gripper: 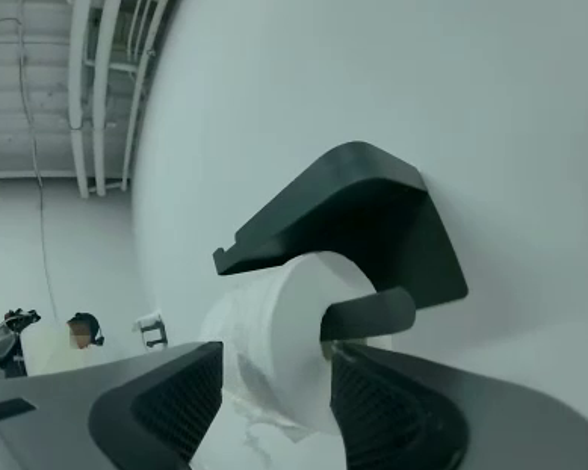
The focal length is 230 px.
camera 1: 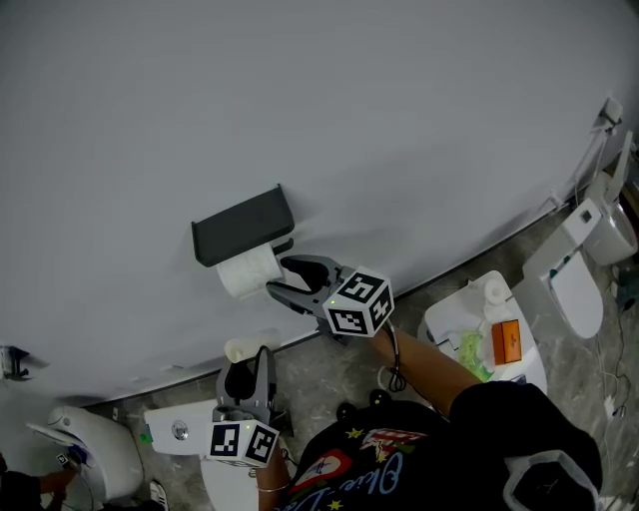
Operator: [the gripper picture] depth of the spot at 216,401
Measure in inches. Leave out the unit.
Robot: 4
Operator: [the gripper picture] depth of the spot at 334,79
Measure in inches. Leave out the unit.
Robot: 8
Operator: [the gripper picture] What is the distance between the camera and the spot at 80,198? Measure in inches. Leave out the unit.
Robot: 59
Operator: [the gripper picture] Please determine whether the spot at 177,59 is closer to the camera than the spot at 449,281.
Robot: no
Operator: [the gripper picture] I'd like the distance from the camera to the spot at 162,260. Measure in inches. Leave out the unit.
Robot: 30
